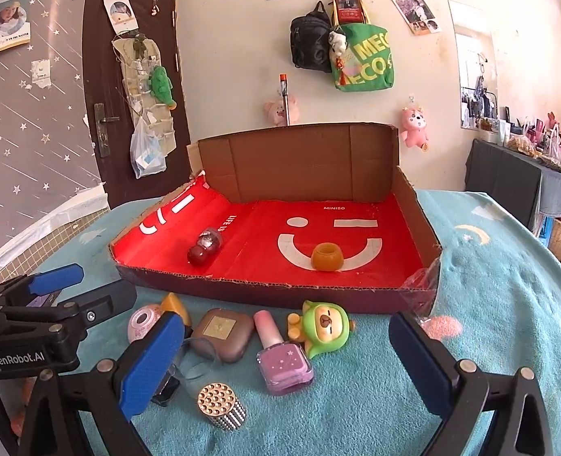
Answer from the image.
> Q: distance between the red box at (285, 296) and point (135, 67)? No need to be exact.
Close to 1.39 meters.
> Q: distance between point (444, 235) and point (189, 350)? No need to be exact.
Close to 0.35 meters.
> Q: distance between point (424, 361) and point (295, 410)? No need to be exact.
Close to 0.11 meters.
